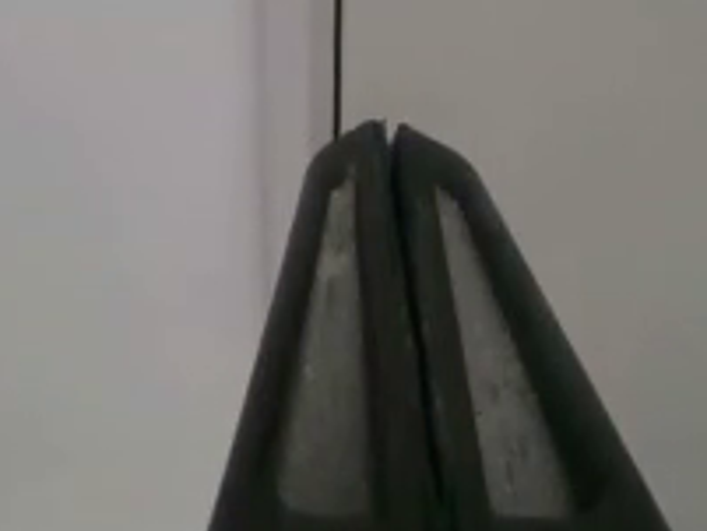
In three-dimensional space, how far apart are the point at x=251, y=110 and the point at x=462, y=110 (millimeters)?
approx 280 millimetres
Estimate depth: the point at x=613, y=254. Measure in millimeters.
The depth is 436 millimetres.
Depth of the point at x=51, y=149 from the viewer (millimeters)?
That's 645 millimetres.
